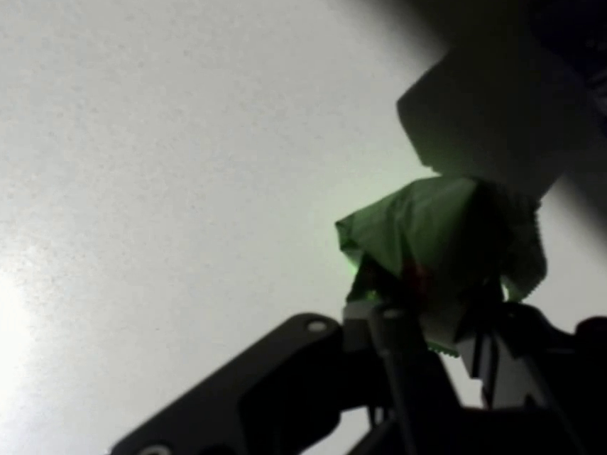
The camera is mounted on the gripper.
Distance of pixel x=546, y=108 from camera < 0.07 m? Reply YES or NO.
NO
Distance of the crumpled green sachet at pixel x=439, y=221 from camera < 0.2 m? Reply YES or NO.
YES
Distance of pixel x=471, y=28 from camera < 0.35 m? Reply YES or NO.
YES
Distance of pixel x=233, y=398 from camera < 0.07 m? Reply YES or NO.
NO
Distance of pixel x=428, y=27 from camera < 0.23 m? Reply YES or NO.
YES
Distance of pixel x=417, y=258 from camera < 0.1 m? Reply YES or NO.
NO
